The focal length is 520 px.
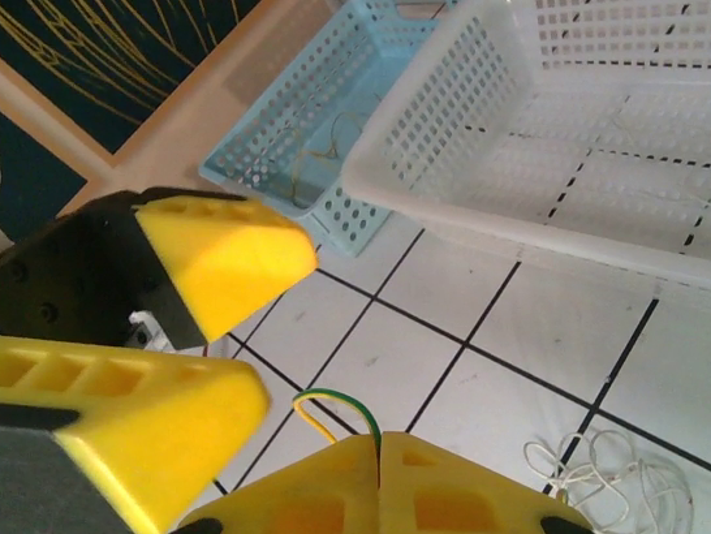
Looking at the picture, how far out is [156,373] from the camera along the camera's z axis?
0.109m

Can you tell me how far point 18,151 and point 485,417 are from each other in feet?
1.850

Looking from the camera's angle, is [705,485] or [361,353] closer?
[705,485]

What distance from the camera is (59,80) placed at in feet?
1.897

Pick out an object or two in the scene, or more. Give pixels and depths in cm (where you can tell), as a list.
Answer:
- cables (620, 490)
- thin yellow-green wire (366, 413)
- white basket (574, 126): 44.0 cm

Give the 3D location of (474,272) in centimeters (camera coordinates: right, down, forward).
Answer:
(9.6, 0.5, 41.3)

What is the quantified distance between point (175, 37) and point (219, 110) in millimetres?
103

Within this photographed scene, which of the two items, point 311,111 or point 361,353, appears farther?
point 311,111

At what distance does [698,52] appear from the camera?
1.281 feet

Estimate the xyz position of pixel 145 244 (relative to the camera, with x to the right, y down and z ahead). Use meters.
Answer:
(-0.074, -0.008, 0.182)

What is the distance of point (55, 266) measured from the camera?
0.164 meters

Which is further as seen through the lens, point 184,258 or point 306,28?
point 306,28

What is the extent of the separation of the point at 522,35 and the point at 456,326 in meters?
0.277

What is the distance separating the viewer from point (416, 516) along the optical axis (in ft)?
0.208

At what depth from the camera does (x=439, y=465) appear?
76 millimetres

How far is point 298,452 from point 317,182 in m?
0.299

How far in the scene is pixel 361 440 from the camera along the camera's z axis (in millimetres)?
86

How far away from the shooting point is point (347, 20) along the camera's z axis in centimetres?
61.9
